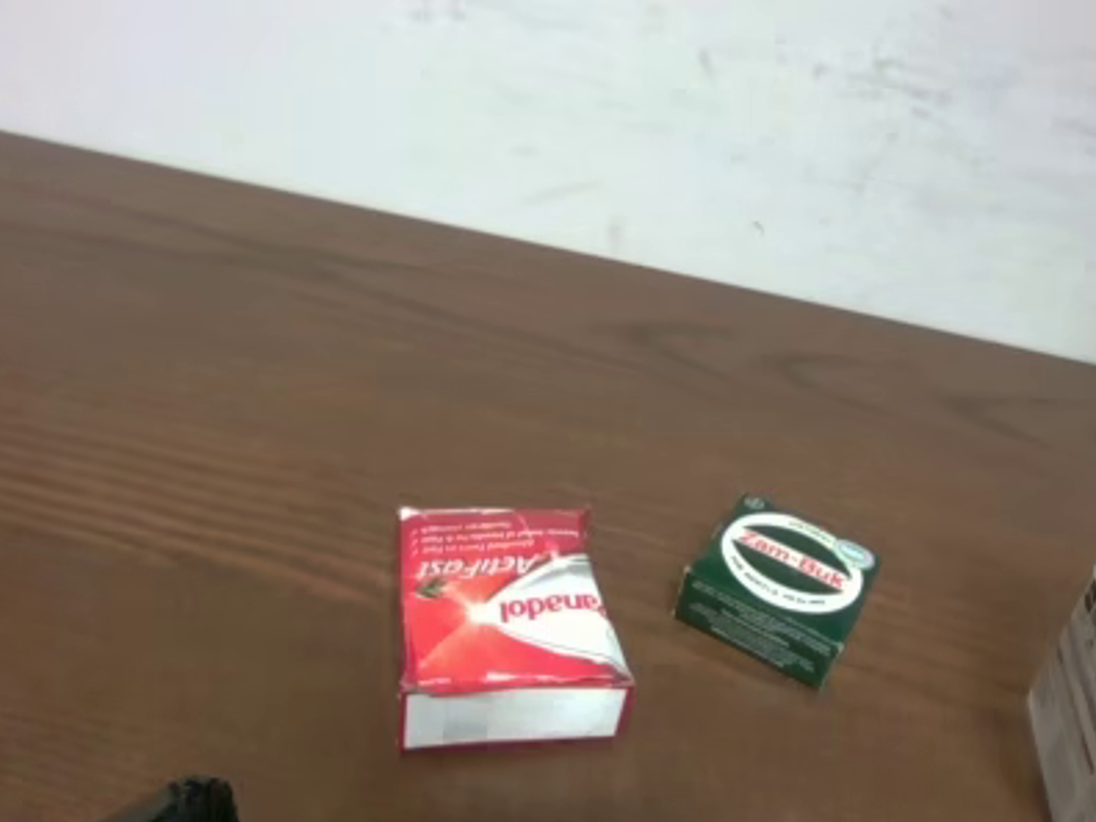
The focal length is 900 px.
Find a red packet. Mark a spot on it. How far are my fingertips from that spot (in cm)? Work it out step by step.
Where the fingertips would meet: at (639, 818), depth ≈ 9.5 cm
Red packet: at (516, 673), depth ≈ 26.7 cm
Forward = object depth − fingertip depth = 26.7 − 9.5 = 17.2 cm
Right of the fingertips ≈ -3.8 cm
Down from the fingertips ≈ 1.8 cm
Total distance = √(forward² + right² + down²) = √(17.2² + (-3.8)² + 1.8²) = 17.7 cm
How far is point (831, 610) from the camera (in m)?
0.324
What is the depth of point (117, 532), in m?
0.327
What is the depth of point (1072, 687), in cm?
30.2
